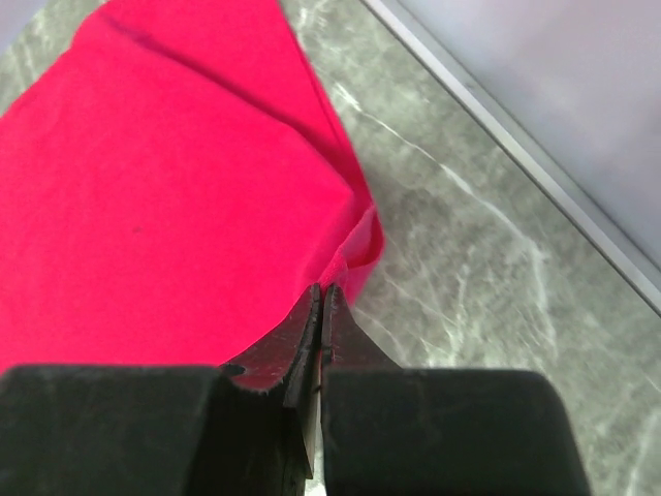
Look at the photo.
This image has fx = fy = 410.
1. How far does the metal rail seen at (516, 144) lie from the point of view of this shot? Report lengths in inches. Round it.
12
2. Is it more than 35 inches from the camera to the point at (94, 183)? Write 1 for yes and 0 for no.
0
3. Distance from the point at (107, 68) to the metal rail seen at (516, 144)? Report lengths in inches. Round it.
14
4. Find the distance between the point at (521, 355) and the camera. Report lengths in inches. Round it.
12
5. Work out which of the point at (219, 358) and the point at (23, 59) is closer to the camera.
point at (219, 358)
